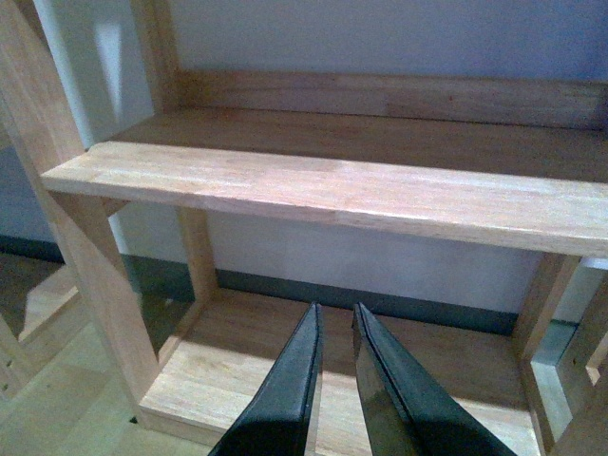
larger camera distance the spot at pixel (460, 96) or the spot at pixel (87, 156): the spot at pixel (460, 96)
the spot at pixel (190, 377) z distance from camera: 68.7 cm
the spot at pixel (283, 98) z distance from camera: 58.9 cm
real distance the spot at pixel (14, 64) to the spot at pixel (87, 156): 11.4 cm
